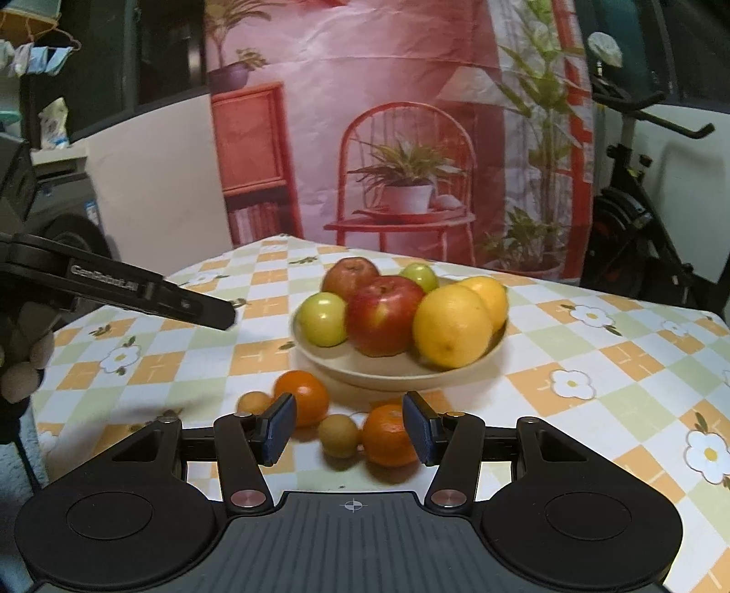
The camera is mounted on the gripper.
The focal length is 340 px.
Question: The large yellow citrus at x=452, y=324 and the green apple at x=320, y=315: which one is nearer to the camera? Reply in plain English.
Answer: It's the large yellow citrus.

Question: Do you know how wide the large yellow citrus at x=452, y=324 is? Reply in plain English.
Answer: 5.4 centimetres

